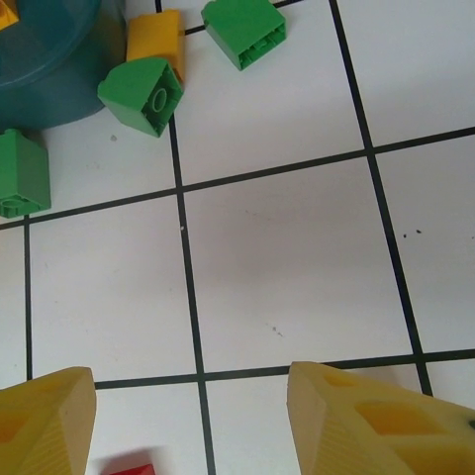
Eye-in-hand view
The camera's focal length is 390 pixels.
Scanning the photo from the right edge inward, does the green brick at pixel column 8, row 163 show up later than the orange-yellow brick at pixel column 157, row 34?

yes

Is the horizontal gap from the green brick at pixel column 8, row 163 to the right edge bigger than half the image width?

yes

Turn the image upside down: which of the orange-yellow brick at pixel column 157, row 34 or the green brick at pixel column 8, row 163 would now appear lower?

the orange-yellow brick

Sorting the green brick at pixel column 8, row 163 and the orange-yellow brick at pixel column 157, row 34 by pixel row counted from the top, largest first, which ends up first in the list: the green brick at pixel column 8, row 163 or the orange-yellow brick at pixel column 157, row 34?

the green brick

